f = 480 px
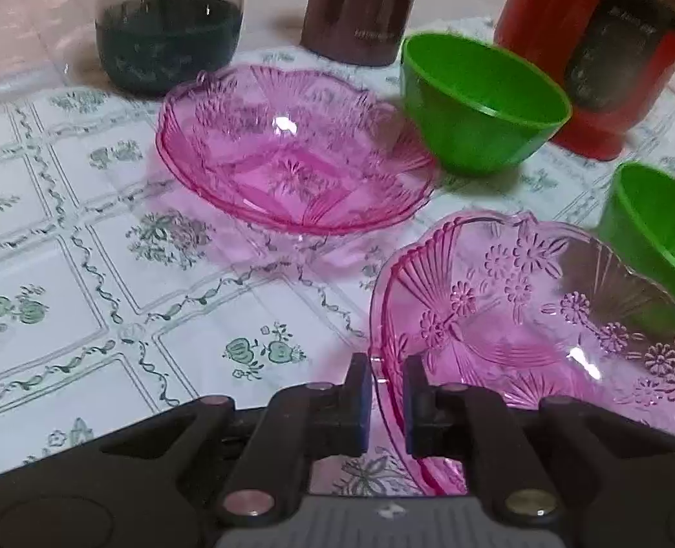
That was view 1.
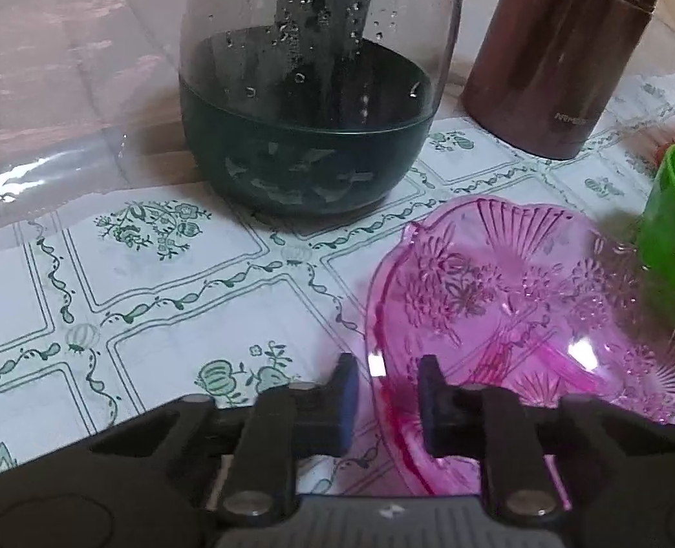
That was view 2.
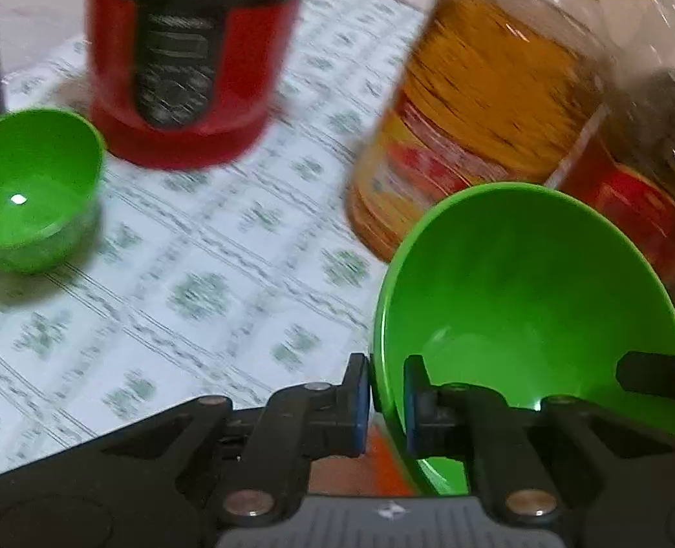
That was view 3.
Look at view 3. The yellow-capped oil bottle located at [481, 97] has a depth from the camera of 322 mm.
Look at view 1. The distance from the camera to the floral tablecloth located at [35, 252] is 231 mm.
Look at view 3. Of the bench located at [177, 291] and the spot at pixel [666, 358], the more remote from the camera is the bench located at [177, 291].
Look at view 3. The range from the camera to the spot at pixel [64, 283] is 349 mm.
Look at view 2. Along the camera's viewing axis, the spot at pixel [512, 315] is 220 mm out.
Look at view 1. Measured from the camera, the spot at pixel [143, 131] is 322 mm away.
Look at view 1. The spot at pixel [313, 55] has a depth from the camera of 474 mm.
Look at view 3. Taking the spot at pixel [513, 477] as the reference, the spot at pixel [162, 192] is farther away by 360 mm.
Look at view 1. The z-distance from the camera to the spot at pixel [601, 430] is 81 mm.
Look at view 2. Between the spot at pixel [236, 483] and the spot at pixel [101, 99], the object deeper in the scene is the spot at pixel [101, 99].
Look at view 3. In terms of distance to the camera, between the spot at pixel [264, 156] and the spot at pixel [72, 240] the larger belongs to the spot at pixel [264, 156].
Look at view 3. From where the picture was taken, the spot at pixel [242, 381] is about 346 mm away.
